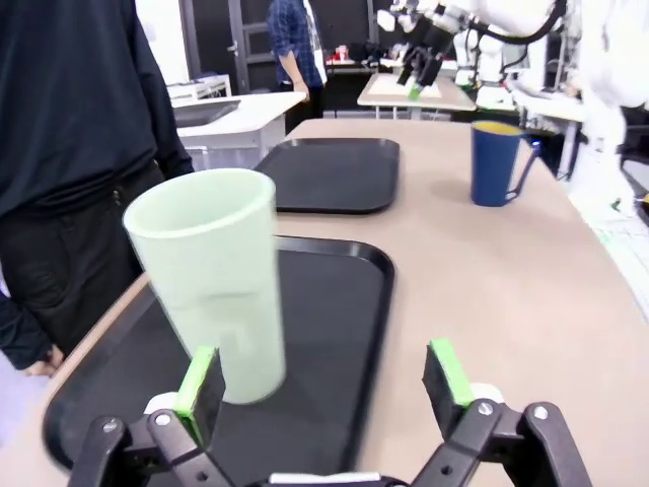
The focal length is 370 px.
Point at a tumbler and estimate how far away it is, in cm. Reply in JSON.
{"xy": [212, 294], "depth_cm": 19.2}
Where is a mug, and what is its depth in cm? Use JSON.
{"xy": [498, 163], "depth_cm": 47.0}
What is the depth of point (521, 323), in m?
0.31
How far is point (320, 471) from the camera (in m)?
0.21
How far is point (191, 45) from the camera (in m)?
4.54
